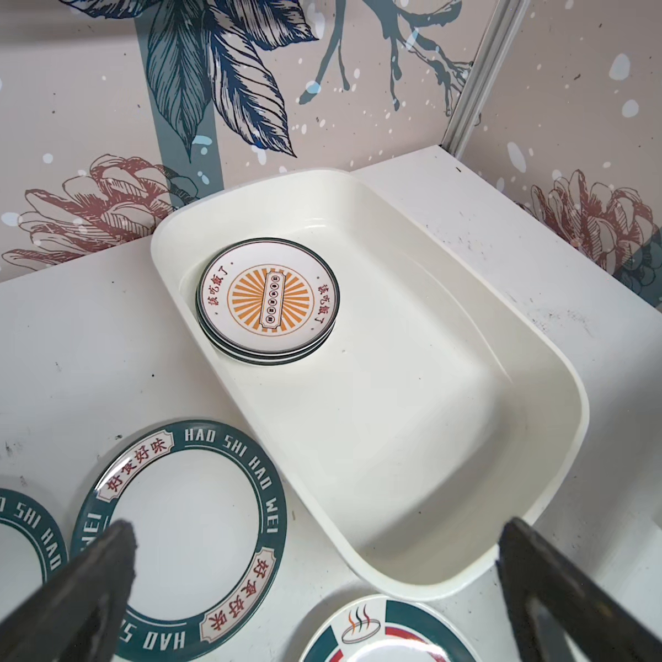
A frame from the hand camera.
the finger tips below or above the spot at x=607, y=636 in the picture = above
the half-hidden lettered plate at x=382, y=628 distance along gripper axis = 0.112 m
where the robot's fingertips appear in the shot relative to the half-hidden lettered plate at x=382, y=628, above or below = above
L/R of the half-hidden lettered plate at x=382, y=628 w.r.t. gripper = right
